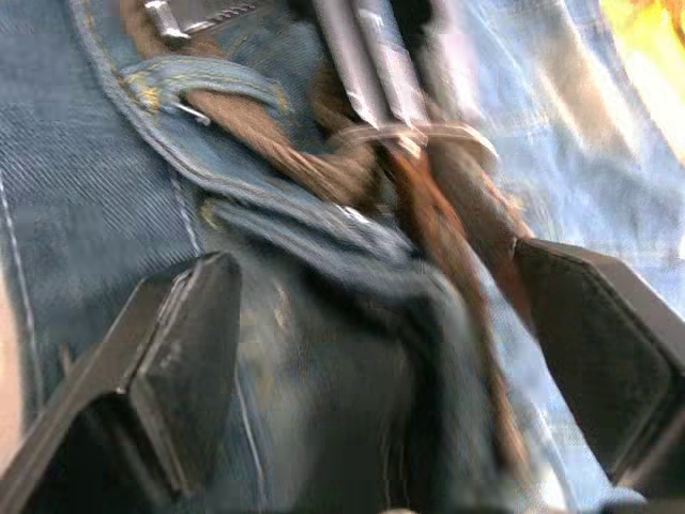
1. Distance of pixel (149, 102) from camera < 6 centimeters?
No.
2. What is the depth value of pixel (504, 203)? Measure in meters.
Approximately 0.109 meters.
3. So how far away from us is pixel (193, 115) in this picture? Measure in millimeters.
Approximately 111 millimeters.
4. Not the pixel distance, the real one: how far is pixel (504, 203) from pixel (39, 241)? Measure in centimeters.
Approximately 11.0 centimeters.
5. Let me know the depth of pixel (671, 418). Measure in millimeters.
Approximately 58 millimeters.
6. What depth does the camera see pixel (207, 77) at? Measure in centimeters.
Approximately 11.4 centimeters.
